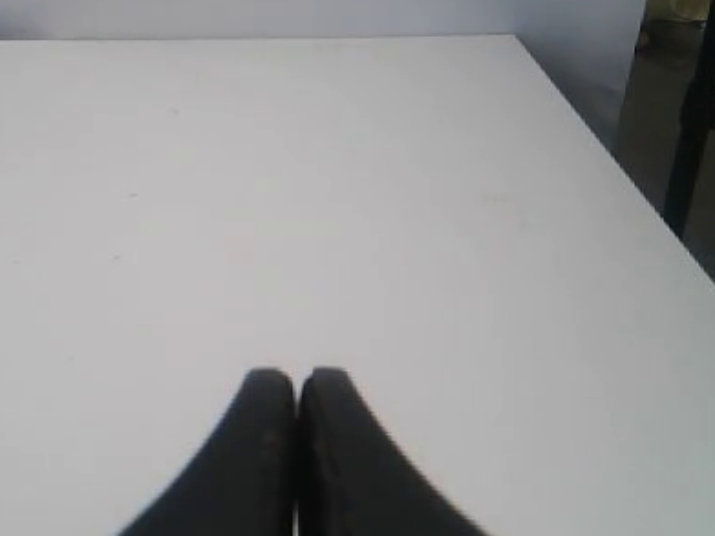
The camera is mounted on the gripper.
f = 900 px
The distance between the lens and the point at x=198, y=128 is 57 centimeters.
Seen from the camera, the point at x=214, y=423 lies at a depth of 36 centimeters.
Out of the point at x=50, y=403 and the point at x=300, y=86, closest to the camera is the point at x=50, y=403.
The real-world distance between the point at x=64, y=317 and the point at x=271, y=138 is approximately 21 centimeters.
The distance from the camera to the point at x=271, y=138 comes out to 57 centimeters.
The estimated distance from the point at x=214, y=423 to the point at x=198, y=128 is 26 centimeters.
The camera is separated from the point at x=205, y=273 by 45 centimeters.
